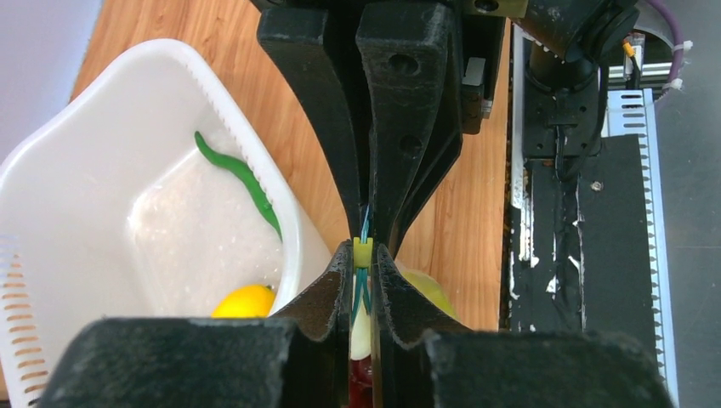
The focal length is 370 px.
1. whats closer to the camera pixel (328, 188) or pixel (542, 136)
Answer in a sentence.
Of pixel (328, 188) and pixel (542, 136), the lower depth value goes to pixel (542, 136).
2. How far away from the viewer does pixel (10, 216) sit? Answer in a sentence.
The camera is separated from pixel (10, 216) by 0.381 m.
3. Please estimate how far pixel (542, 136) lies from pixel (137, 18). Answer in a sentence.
Between pixel (542, 136) and pixel (137, 18), the distance is 0.681 m.
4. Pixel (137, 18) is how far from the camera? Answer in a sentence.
The photo places pixel (137, 18) at a depth of 0.629 m.
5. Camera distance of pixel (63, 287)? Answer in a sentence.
The camera's distance to pixel (63, 287) comes out to 0.381 m.
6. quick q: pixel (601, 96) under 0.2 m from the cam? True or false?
false
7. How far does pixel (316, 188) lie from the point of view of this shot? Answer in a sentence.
Pixel (316, 188) appears at a camera distance of 0.438 m.
